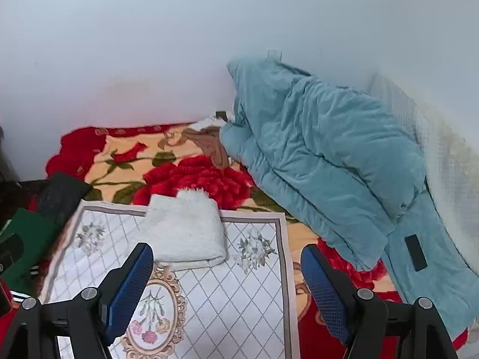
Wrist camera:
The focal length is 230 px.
What's the fluffy white garment's width? No need to be exact.
Answer:
387 millimeters
Tell me which of the white quilted mat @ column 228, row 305 and the fluffy white garment is more distant from the lens.
Answer:
the fluffy white garment
How far away does the big teal quilted coat sit from the point where this was shot? No need to be exact.
Answer:
768 millimeters
